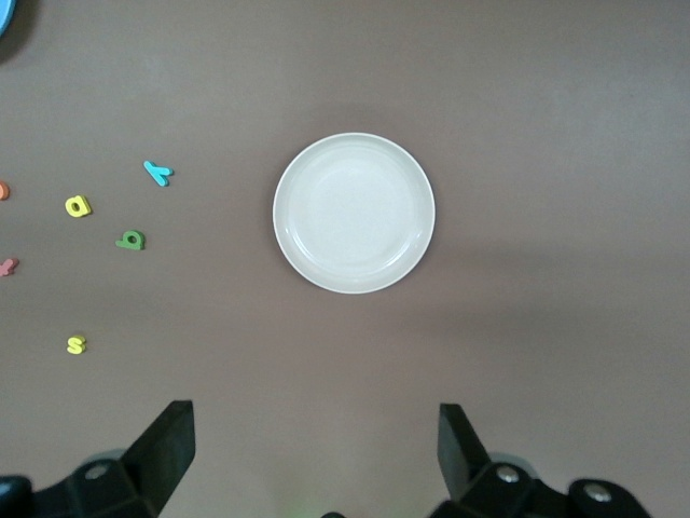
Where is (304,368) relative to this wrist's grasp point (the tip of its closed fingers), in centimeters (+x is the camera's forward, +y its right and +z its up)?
(42.5, -5.0, -9.2)

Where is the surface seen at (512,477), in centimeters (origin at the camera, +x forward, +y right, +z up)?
(10.2, 4.0, -5.3)

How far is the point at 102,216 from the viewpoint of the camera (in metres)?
0.536

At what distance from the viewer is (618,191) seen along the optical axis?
526mm

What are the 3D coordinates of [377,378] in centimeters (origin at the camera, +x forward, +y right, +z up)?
(59.1, 4.3, -16.6)

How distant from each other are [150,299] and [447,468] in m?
0.527

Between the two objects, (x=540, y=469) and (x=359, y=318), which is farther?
(x=540, y=469)

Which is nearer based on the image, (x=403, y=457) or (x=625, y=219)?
(x=625, y=219)

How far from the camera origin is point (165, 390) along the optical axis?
59.9cm

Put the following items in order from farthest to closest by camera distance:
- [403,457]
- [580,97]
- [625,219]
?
[403,457] → [625,219] → [580,97]

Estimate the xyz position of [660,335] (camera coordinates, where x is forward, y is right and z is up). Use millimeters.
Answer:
(572, 433, -103)

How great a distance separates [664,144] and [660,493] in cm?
52.2

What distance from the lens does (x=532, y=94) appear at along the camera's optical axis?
49.8cm

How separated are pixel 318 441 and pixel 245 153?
1.388ft

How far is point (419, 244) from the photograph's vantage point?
52.4 cm

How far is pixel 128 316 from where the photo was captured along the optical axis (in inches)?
22.48

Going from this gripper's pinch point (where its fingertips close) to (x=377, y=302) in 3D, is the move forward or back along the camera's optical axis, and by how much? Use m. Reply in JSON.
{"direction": "forward", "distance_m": 0.399}

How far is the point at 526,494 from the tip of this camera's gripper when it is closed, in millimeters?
85

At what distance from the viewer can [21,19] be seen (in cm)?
48.0

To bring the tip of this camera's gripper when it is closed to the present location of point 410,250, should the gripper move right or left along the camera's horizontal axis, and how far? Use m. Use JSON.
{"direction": "right", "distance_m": 0.090}

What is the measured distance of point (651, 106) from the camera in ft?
1.641

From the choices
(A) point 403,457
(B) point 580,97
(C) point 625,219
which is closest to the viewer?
(B) point 580,97

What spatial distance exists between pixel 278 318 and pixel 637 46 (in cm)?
55.2

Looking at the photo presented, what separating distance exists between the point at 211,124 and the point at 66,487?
0.472 metres

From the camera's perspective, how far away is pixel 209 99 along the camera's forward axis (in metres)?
0.500

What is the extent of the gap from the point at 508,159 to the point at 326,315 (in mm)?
309

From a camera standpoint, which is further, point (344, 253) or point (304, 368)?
point (304, 368)
